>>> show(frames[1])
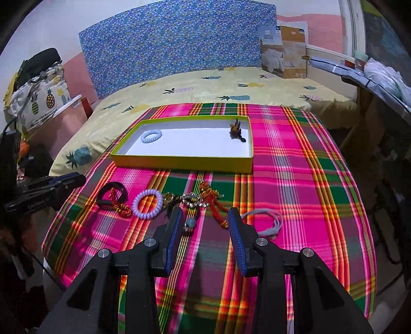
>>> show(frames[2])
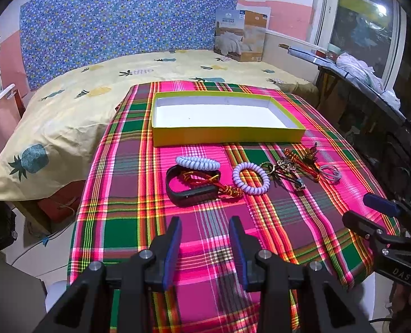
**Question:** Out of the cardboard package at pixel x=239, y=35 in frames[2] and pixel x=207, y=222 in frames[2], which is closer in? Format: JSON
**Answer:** {"estimate": "pixel x=207, y=222 in frames[2]"}

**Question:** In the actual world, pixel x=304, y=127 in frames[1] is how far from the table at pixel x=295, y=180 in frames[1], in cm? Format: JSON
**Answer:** {"estimate_cm": 19.9}

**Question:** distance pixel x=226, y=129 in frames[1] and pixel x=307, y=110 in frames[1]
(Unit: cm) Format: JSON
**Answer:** {"estimate_cm": 58.6}

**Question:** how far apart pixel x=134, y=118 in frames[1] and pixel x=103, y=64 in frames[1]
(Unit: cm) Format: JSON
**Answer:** {"estimate_cm": 102.4}

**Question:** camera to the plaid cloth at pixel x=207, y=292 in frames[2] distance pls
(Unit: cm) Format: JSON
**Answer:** {"estimate_cm": 12.1}

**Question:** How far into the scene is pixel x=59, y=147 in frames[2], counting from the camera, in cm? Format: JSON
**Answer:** {"estimate_cm": 38.0}

